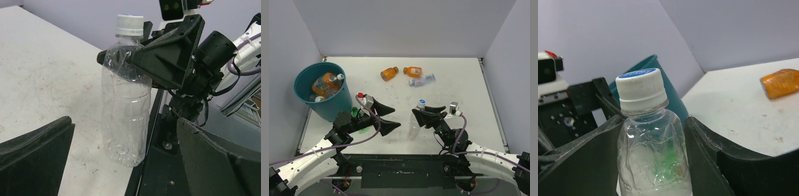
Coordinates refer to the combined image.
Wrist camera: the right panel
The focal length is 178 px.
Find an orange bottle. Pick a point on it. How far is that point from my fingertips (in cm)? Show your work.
Where the fingertips would meet: at (654, 119), depth ≈ 14.9 cm
Orange bottle: at (784, 82), depth ≈ 46.1 cm
Forward = object depth − fingertip depth = 46.1 − 14.9 = 31.2 cm
Right of the fingertips ≈ 33.6 cm
Down from the fingertips ≈ -5.8 cm
Total distance = √(forward² + right² + down²) = √(31.2² + 33.6² + (-5.8)²) = 46.2 cm
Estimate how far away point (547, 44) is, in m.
0.65
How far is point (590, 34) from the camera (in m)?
0.72
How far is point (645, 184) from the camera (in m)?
0.12
